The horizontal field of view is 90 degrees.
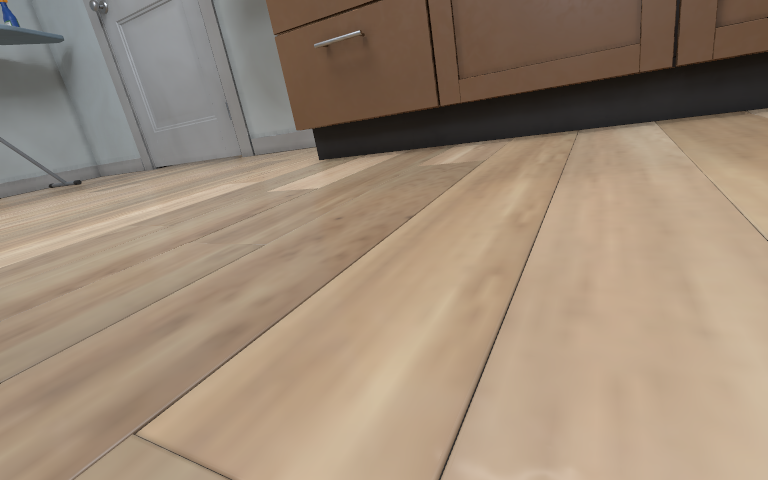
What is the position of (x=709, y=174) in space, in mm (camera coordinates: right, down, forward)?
(337, -68, 400)

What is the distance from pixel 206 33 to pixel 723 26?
2.059 metres

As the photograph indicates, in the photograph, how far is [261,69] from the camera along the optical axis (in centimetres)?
186.0

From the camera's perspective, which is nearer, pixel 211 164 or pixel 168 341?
pixel 168 341

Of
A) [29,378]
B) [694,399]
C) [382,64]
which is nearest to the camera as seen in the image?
[694,399]

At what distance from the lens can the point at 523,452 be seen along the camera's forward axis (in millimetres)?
135

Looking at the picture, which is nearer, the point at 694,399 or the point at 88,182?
the point at 694,399

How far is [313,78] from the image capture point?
41.18 inches

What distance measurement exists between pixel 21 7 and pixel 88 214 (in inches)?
103.01

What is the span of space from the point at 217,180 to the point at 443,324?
3.708ft

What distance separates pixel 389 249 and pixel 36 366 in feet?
0.868

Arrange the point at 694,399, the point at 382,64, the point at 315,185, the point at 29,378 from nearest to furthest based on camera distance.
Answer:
1. the point at 694,399
2. the point at 29,378
3. the point at 315,185
4. the point at 382,64

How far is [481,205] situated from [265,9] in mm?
1756

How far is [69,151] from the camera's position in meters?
2.693

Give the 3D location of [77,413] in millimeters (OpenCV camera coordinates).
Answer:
(-158, 90, 200)

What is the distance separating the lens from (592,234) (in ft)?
1.000

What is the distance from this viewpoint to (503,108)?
92.5cm

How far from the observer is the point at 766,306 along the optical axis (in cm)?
18.7

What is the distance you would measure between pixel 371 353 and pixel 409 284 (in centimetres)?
8.0

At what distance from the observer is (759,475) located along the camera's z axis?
11.5 cm

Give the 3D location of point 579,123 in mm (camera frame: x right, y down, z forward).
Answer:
(437, -260, 863)

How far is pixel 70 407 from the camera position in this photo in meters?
0.206

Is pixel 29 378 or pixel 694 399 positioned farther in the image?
pixel 29 378
